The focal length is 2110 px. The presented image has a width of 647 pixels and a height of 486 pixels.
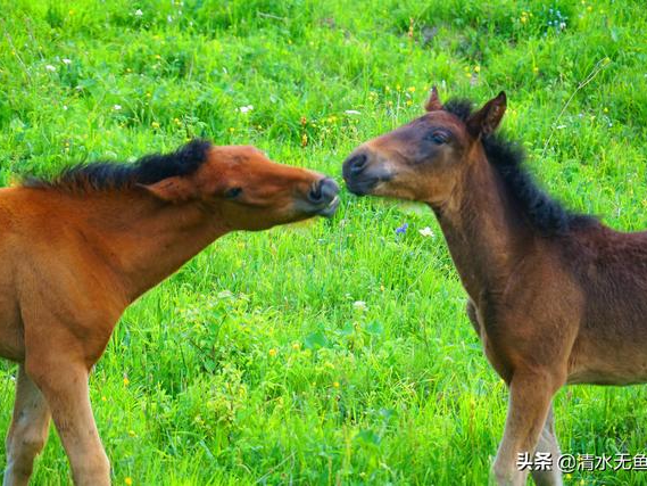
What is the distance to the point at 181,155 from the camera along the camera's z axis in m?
9.56

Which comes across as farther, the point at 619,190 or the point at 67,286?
the point at 619,190

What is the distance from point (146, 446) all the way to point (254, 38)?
9671 mm

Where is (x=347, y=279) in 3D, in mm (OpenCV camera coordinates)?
(159, 242, 14055)

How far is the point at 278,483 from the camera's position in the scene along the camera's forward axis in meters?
10.4

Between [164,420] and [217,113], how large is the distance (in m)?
6.34

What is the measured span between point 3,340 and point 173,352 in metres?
2.93

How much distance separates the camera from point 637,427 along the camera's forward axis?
11414 mm

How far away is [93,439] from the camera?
9157 mm

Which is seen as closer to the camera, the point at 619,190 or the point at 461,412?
the point at 461,412

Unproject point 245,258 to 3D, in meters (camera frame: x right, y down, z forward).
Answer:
(-0.54, 0.11, 14.46)

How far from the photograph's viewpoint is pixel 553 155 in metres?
17.4

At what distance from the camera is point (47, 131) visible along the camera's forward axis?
52.9 feet

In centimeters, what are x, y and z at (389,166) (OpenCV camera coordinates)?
(31, -35, 980)

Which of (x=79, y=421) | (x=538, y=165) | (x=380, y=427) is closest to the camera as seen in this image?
(x=79, y=421)

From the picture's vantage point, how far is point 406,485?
1017 cm

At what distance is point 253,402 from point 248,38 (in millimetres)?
8829

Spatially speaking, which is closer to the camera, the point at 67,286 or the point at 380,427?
the point at 67,286

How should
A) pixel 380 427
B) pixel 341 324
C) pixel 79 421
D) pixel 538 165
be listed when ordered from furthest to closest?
pixel 538 165 > pixel 341 324 > pixel 380 427 > pixel 79 421

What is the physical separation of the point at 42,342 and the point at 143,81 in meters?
8.90

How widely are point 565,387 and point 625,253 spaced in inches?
75.2

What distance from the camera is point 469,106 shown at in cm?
1034

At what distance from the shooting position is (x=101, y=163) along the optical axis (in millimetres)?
9914
